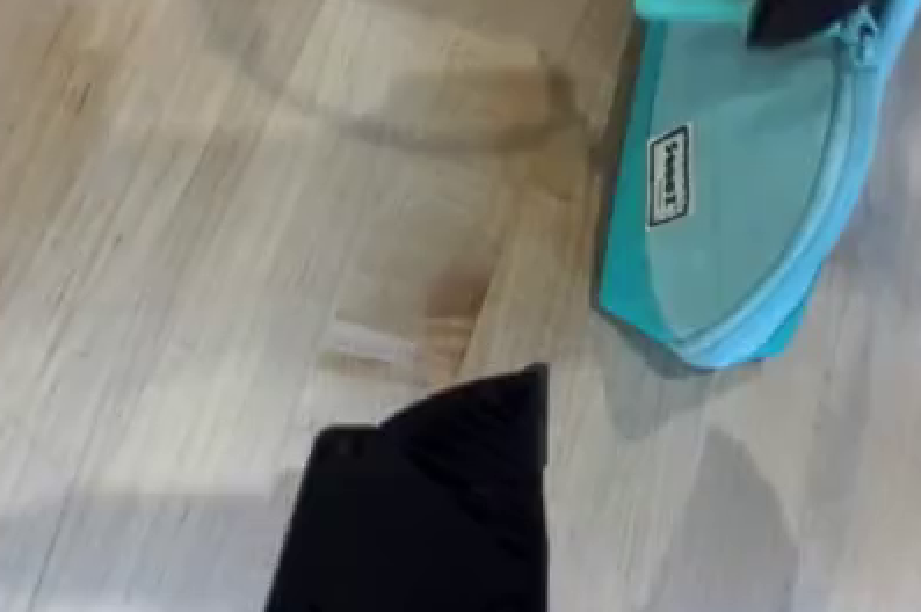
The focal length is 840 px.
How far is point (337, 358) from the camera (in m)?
0.281
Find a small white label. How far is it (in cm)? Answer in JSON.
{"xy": [671, 193], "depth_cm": 28.5}
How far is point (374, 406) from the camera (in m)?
0.281
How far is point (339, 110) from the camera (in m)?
0.303
